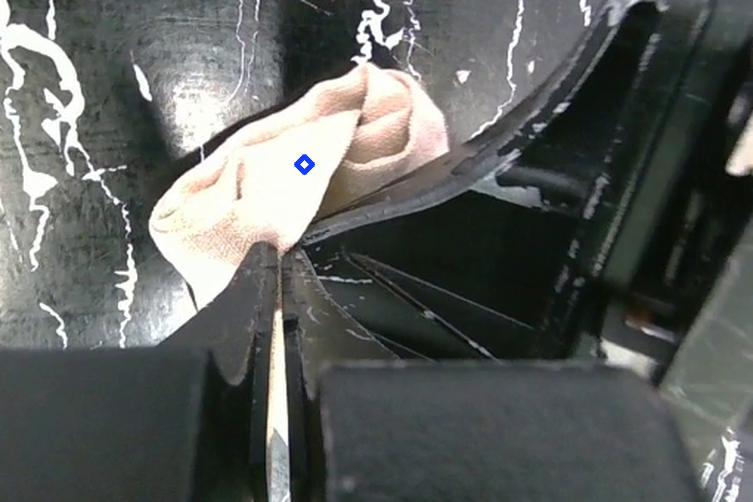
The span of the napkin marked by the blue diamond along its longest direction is 9 centimeters.
